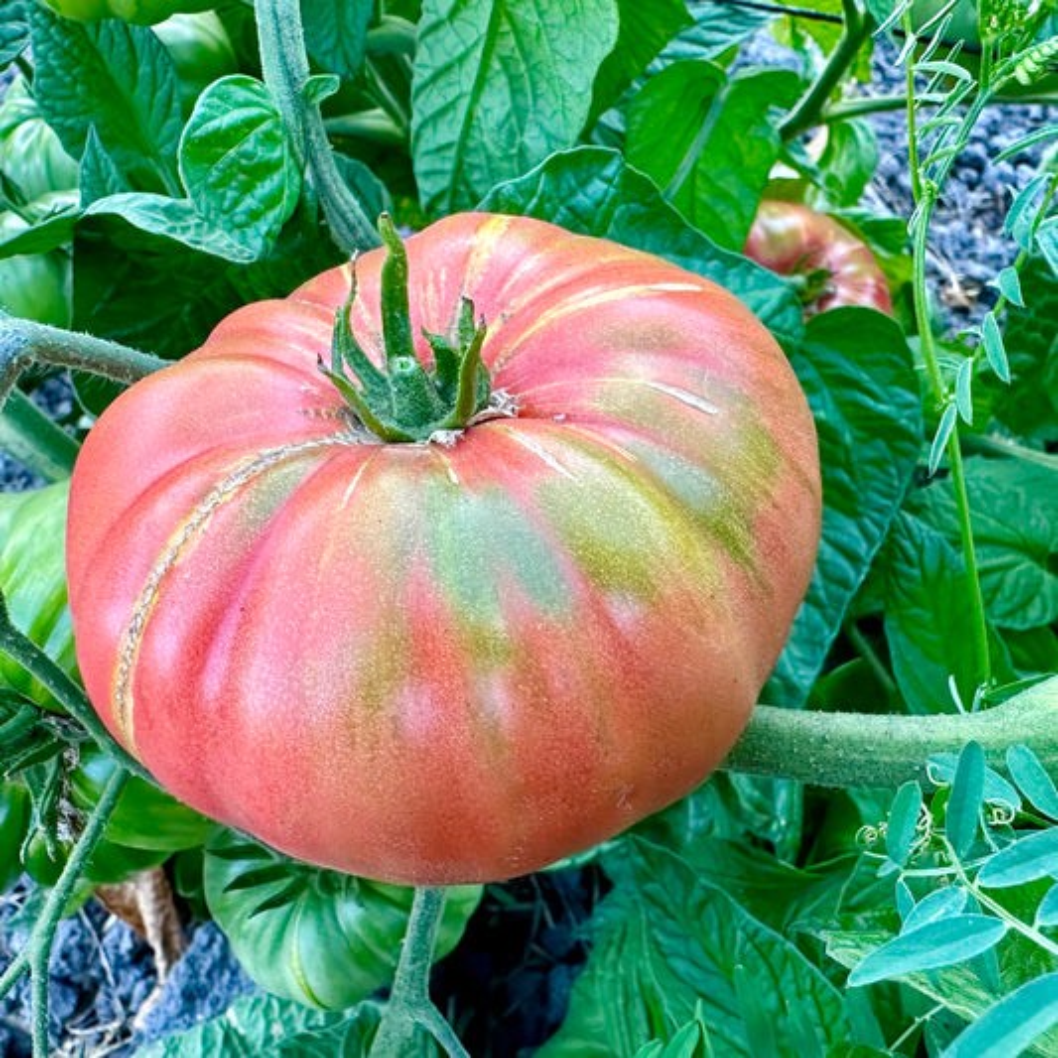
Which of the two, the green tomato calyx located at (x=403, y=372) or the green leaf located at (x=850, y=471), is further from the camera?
the green leaf
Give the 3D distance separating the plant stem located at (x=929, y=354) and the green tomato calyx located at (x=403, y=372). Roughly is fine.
about 10 cm
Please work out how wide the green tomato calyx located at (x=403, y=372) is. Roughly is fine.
about 3 cm
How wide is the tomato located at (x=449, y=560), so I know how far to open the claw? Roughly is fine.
about 12 cm
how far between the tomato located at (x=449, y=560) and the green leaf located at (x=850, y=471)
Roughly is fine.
about 17 cm
